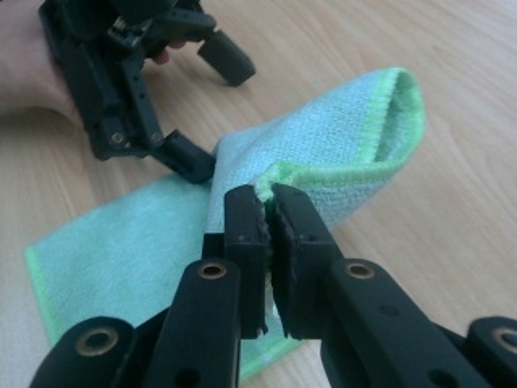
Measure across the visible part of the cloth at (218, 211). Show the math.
Actual span ≈ 21.0 cm
Opposite edges: (38, 302), (422, 109)
Span in the image = √((422 − 38)² + (302 − 109)²) = 430 px
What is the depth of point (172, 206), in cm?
21.8
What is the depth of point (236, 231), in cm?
8.1
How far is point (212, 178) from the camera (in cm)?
22.4
